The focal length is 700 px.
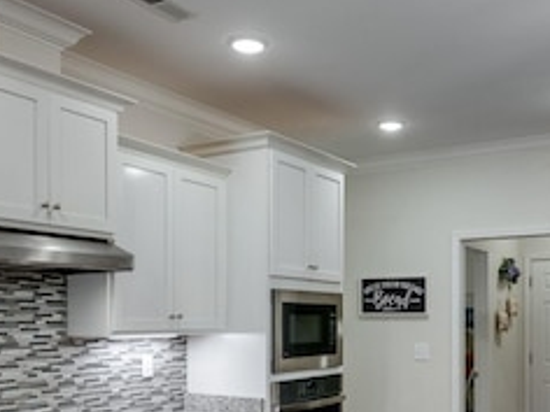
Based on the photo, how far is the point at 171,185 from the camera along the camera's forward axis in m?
3.68

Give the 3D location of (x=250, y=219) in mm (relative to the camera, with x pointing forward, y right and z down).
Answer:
(3937, -122, 93)

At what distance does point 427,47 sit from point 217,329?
70.0 inches

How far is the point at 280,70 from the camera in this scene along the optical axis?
150 inches

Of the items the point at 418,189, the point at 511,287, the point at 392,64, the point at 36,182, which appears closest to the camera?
the point at 36,182

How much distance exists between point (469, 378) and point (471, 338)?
1.11ft

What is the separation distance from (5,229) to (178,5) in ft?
3.71

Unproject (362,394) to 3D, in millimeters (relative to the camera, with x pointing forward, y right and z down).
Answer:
(5422, 704, 1512)

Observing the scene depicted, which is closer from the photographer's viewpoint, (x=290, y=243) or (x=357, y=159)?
(x=290, y=243)

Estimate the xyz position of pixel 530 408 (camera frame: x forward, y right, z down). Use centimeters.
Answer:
(667, 258, 204)

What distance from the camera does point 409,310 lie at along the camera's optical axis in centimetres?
527

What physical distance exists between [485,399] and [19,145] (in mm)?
4412

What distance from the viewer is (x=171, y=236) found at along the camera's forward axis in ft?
11.9

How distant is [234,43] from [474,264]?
3224 millimetres

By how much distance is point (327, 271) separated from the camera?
4294 millimetres

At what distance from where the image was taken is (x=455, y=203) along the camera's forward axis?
5.20 metres

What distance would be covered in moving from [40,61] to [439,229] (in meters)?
3.09

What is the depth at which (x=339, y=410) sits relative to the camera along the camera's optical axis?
4202 millimetres

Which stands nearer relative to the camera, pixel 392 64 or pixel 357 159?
pixel 392 64

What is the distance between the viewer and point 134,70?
3.86 metres

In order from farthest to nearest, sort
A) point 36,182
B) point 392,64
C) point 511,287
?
1. point 511,287
2. point 392,64
3. point 36,182

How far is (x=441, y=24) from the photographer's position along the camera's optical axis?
3.14m

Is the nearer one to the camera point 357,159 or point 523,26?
point 523,26
